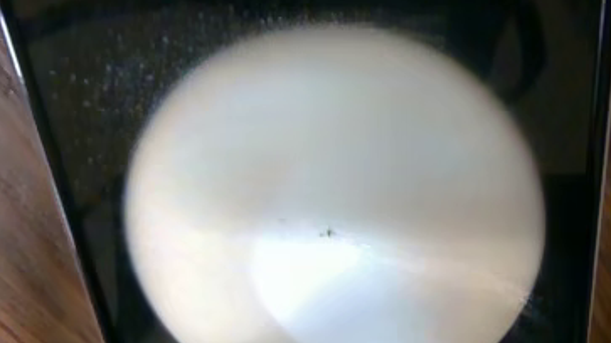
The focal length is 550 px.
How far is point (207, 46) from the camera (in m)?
0.07
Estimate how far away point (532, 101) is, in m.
0.07
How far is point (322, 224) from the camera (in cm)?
7.5
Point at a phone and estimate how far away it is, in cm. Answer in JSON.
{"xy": [118, 15], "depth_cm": 6.8}
